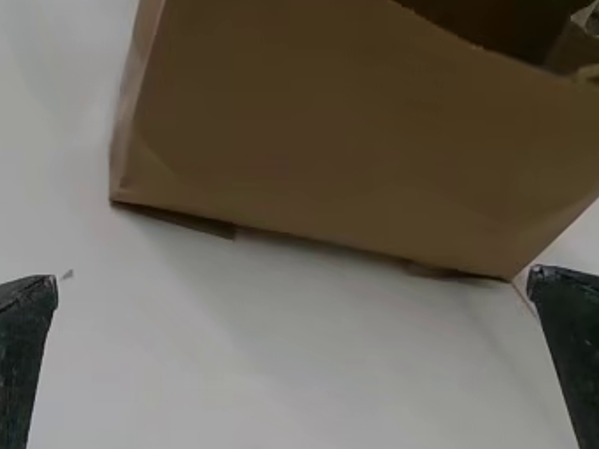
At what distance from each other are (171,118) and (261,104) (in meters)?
0.03

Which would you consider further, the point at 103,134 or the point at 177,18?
the point at 103,134

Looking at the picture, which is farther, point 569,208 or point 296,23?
point 569,208

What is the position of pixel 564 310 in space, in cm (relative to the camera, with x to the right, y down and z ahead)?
(3.6, 1.2, 9.8)

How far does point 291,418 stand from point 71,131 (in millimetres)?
161

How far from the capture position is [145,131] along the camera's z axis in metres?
0.26

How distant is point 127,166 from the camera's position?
273mm

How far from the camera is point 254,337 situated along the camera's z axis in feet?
0.95

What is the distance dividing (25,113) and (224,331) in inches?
5.31

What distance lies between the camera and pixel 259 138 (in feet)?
0.87

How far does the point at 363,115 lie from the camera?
0.858 ft

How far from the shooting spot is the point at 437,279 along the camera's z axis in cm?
35.8

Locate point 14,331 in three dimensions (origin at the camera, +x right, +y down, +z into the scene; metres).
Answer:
(-0.035, 0.013, 0.083)

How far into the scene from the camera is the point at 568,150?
0.953 ft

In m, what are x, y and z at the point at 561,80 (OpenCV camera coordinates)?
(0.094, -0.052, 0.263)

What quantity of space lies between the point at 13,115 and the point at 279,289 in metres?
0.14

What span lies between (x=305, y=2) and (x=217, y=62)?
0.04 meters

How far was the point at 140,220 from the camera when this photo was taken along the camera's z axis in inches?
11.75

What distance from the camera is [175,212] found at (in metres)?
0.31

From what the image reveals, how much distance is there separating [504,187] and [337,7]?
0.12m

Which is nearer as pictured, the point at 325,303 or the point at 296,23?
the point at 296,23
